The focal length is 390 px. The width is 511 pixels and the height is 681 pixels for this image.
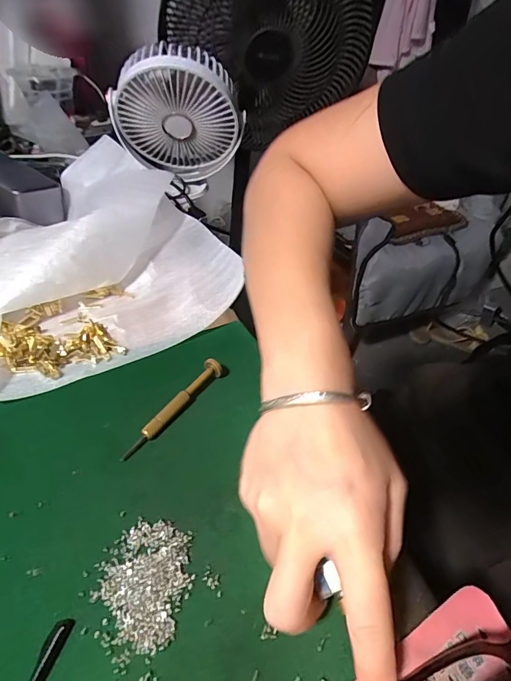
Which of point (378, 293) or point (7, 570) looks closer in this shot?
point (7, 570)

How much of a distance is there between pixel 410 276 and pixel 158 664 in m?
1.16

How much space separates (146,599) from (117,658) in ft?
0.08

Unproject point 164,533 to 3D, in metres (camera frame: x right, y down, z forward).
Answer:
(-0.051, 0.108, 0.220)

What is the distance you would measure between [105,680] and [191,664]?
38mm

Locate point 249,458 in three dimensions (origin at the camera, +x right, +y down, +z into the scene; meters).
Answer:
(-0.003, 0.061, 0.202)

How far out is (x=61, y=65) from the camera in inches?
23.78

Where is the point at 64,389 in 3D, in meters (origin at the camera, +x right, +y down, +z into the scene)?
(-0.141, 0.036, 0.290)

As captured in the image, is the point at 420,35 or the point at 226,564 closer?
the point at 226,564

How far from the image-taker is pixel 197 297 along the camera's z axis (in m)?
0.35

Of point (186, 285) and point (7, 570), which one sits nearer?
point (7, 570)

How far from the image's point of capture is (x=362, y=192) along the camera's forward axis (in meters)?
0.27

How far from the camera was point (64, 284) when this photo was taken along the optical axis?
329 millimetres

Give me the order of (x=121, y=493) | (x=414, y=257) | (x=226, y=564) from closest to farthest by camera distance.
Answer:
(x=226, y=564) → (x=121, y=493) → (x=414, y=257)

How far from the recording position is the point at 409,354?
4.895ft

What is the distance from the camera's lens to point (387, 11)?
118.1 cm

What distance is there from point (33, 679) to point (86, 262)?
0.27 meters

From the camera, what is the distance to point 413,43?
1249 mm

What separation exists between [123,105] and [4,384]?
0.35 meters

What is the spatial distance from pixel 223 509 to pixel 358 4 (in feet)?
2.97

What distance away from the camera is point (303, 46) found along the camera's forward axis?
2.558 feet

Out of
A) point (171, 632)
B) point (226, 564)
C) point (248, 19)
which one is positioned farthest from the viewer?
point (248, 19)

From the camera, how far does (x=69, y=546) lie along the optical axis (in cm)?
21.3
